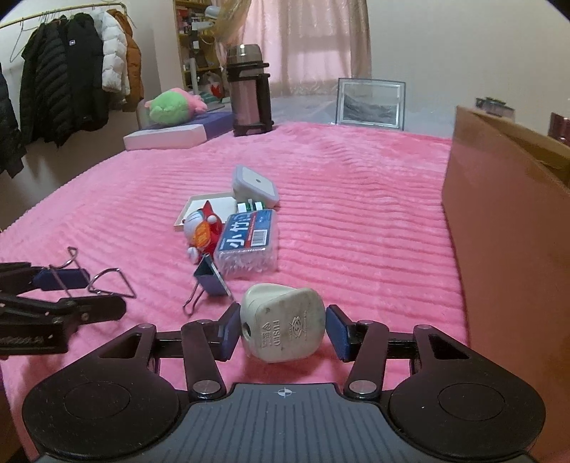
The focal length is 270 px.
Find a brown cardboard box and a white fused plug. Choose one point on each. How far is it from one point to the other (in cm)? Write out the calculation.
Brown cardboard box: at (506, 232), depth ~ 12.0 cm
White fused plug: at (285, 321), depth ~ 12.3 cm
Offset across the image ~ 14.1 cm
Depth offset = 12.3 - 12.0 = 0.3 cm
Straight-line distance = sqrt(offset across the image**2 + depth offset**2) = sqrt(14.1**2 + 0.3**2) = 14.1 cm
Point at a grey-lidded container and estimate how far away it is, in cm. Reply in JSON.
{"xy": [254, 185], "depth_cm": 32.8}
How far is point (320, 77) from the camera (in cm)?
178.9
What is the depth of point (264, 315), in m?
0.119
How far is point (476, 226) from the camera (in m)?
0.172
